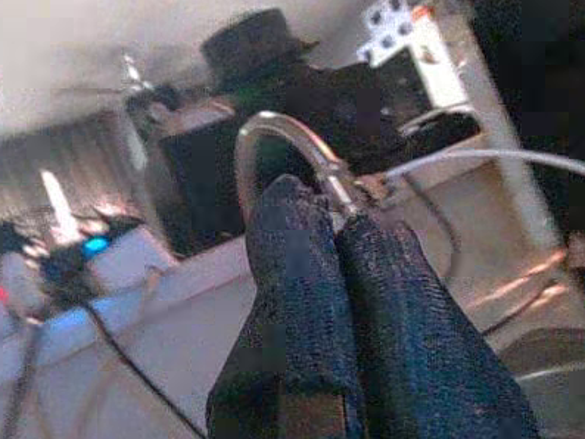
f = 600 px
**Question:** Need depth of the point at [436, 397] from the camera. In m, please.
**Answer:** roughly 0.062 m

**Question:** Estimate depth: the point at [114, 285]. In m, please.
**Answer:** roughly 0.543 m

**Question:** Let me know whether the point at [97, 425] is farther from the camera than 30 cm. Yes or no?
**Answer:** yes

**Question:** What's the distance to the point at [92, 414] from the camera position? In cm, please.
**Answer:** roughly 54.0 cm

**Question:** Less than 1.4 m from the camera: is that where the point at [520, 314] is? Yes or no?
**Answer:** yes

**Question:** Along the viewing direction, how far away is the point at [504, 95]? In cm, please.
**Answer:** roughly 66.1 cm

